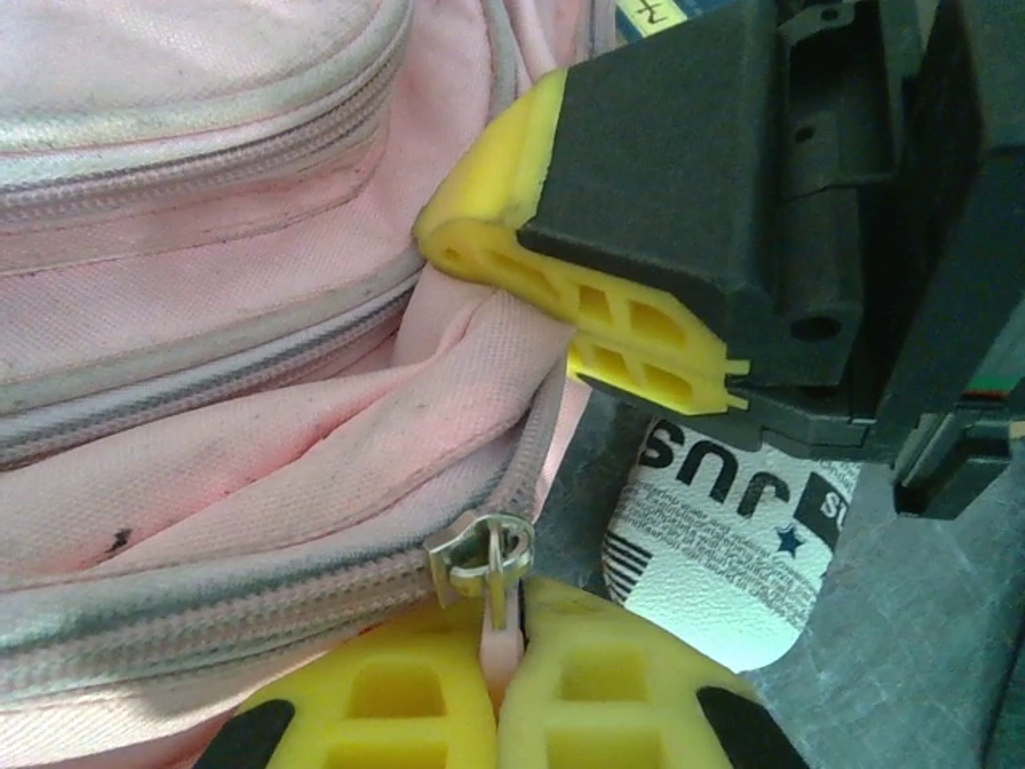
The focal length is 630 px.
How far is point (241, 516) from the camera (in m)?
0.08
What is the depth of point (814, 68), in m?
0.10
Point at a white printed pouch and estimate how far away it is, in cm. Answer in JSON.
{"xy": [721, 547], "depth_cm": 16.7}
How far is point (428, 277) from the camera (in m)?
0.12
